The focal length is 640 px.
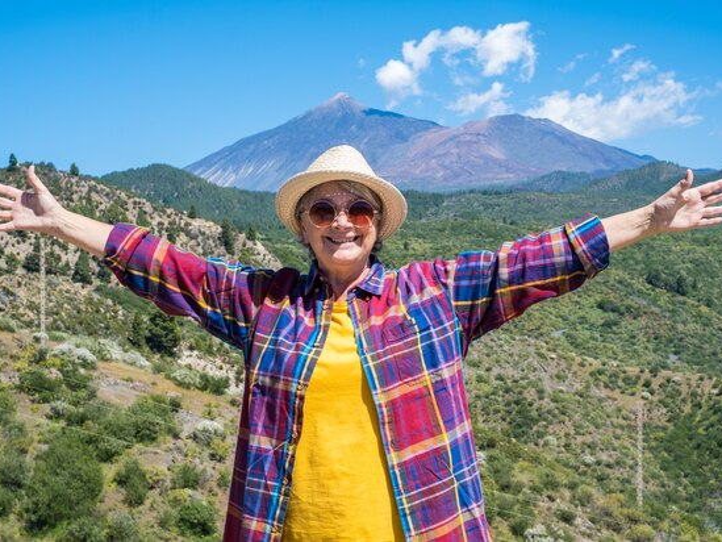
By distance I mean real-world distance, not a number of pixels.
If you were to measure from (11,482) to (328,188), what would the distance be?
5.62 metres

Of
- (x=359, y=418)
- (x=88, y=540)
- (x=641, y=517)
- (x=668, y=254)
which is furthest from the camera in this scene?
(x=668, y=254)

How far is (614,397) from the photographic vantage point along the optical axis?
3361 centimetres

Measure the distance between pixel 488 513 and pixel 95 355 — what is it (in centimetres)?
829

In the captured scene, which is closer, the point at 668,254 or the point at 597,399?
the point at 597,399

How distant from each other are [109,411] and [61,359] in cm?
258

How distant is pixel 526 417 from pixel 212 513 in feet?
74.2

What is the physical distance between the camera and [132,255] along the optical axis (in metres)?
2.15

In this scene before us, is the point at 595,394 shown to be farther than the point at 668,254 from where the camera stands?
No

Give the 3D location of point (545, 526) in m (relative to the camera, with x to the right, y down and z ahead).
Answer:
(2.89, 4.01, 10.09)

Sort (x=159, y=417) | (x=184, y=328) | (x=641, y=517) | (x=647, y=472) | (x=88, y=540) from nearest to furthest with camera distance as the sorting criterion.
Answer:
(x=88, y=540) < (x=159, y=417) < (x=641, y=517) < (x=647, y=472) < (x=184, y=328)

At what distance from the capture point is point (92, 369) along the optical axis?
1153 centimetres

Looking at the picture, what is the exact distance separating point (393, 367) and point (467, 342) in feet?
1.16

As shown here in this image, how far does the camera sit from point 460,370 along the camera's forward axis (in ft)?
6.53

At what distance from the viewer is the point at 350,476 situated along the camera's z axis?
1851 mm

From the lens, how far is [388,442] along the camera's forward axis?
6.00 ft

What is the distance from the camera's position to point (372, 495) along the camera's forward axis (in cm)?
185

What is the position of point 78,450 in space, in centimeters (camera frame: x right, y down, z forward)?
(-302, 192, 689)

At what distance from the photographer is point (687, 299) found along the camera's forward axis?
5550cm

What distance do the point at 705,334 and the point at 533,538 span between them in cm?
4565

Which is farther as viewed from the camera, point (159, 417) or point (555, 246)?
point (159, 417)

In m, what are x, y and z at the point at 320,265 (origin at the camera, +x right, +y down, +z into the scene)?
(-0.13, -0.02, 2.11)

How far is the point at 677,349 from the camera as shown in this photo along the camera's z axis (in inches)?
1787
